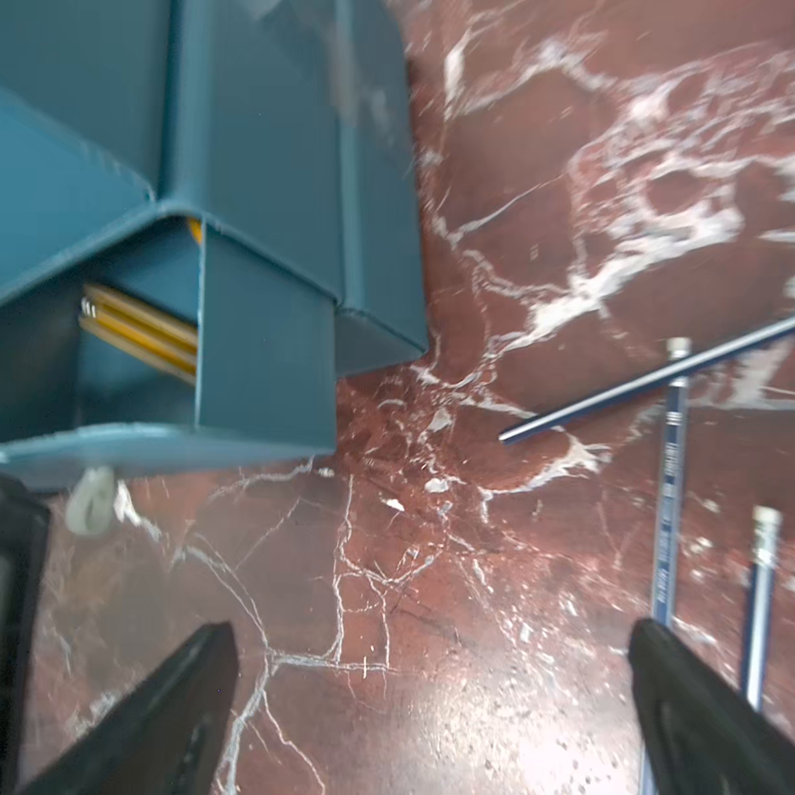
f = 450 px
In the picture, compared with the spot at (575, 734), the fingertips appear higher.
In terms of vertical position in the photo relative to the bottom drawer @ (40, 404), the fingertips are further down.
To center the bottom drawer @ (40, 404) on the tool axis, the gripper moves 20.2 cm to the left and 2.1 cm down.
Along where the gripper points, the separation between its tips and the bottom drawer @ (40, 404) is 13.9 cm.
